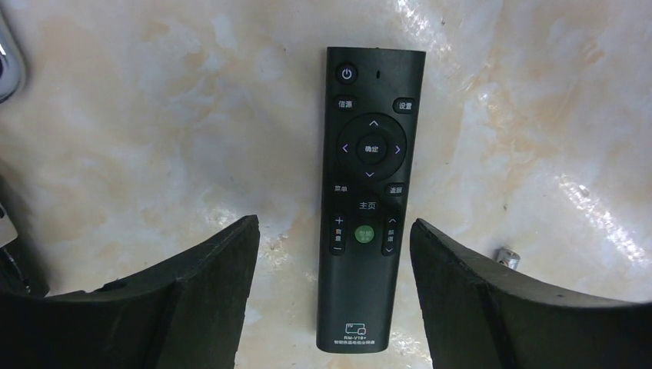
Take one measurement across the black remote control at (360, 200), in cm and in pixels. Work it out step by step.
Real size ≈ 3.8 cm
Edge pixels: (322, 198), (406, 203)
Size in pixels = √((406 - 322)² + (203 - 198)²) = 84 px
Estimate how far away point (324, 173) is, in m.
0.14
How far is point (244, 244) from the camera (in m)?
0.13
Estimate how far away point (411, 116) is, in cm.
13.6
